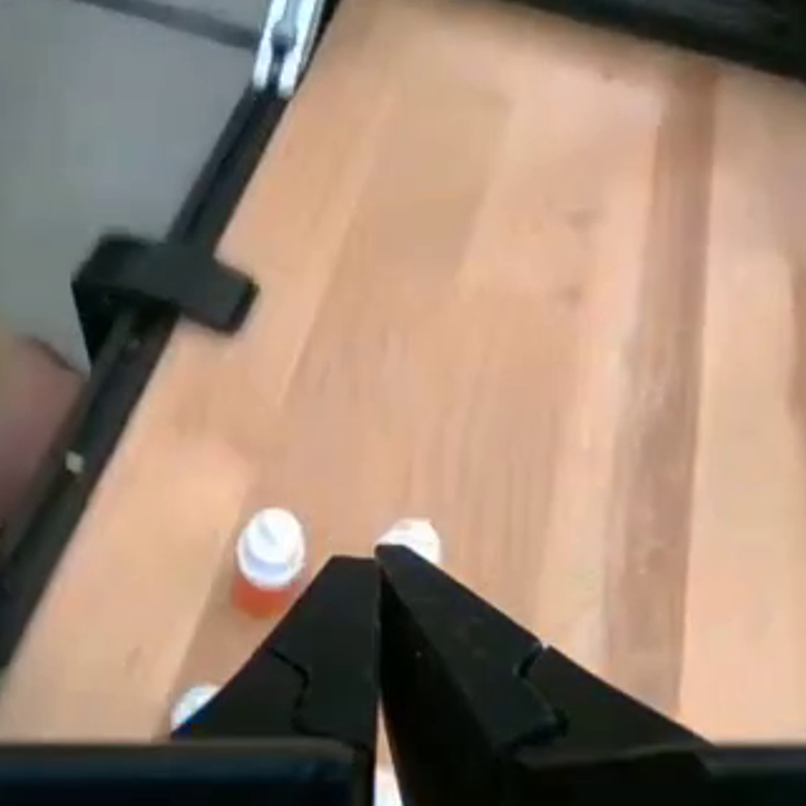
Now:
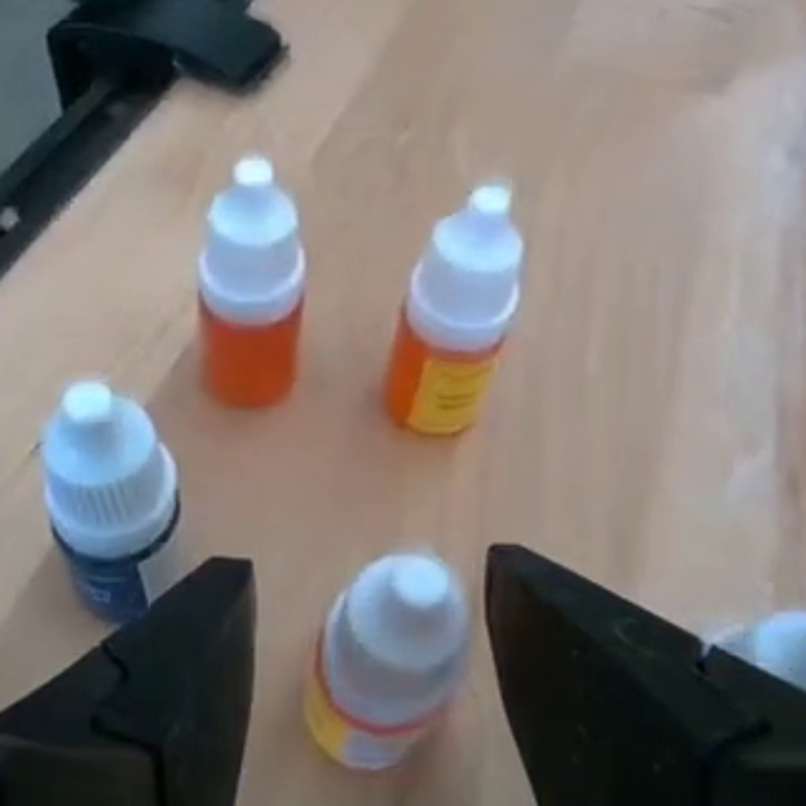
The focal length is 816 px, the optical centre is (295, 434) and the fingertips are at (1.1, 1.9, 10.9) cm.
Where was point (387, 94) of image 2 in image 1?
[335, 324]
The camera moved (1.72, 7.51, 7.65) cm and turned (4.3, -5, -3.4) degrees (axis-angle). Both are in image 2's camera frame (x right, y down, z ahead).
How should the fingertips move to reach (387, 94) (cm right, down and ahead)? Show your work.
Same point in image 1: (335, 324)
Lens distortion: small
With the camera's turn undone = (335, 324) rotated by (-4.3, 5, 3.4) degrees = (411, 390)
Parallax in y = 390 − 94 = 296 px
Pixels from centre = 390 − 434 = -44 px
Depth = (focal length × move down − pixels from centre × move ahead) / parallax = (816 × 7.51 − (-44) × 7.65) / 296 = (6128.16 − (-336.6)) / 296 = 6464.76 / 296 = 21.8 cm
Right of the camera = (x − centre x) × depth / focal length = (387 − 295) × 21.8 / 816 = 2.5 cm
Down from the camera = (y − centre y) × depth / focal length = (94 − 434) × 21.8 / 816 = -9.1 cm
From the fingertips = (right, down, depth) − fingertips = (2.5, -9.1, 21.8) − (1.1, 1.9, 10.9) = (1.4, -11.0, 10.9) cm
Between the fingers? no
